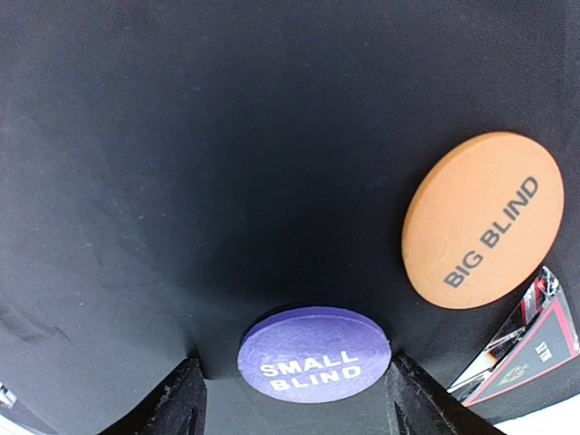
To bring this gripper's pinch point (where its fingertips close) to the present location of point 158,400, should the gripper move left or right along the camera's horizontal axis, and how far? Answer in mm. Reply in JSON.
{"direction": "left", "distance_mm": 36}

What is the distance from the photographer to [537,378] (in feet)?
0.34

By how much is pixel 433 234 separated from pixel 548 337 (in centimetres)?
7.3

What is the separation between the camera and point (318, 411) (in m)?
0.10

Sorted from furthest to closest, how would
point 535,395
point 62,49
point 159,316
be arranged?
point 535,395, point 159,316, point 62,49

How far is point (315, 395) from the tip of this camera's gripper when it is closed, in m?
0.01

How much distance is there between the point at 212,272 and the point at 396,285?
0.05 meters

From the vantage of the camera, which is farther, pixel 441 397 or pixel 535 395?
pixel 535 395

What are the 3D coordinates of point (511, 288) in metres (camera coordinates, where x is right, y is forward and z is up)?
(0.064, 0.073, -0.021)

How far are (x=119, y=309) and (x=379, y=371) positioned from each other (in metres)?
0.08

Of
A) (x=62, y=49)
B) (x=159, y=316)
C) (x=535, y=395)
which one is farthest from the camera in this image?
(x=535, y=395)

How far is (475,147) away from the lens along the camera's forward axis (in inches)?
2.19

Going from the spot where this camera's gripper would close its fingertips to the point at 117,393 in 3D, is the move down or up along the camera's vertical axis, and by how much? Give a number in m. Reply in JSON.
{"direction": "down", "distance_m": 0.026}

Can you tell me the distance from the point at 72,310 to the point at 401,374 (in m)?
0.11

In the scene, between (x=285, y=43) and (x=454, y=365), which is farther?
(x=454, y=365)

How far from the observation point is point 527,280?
0.244ft

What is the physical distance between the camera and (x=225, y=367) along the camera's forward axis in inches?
3.55

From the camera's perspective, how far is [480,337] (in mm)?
85

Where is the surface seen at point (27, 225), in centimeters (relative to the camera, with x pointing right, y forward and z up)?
(-7.7, 6.7, -0.3)

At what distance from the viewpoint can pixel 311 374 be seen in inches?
3.49

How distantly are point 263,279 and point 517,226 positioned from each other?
0.215 feet

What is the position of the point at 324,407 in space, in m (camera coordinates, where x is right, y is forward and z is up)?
(0.013, 0.102, -0.073)

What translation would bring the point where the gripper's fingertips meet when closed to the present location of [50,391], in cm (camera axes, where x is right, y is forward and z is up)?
(-13.5, 2.2, -4.5)

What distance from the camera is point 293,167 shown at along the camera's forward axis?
0.197 ft

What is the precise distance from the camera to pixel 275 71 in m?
0.05

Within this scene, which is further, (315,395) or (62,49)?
(315,395)

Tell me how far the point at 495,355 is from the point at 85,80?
0.472 feet
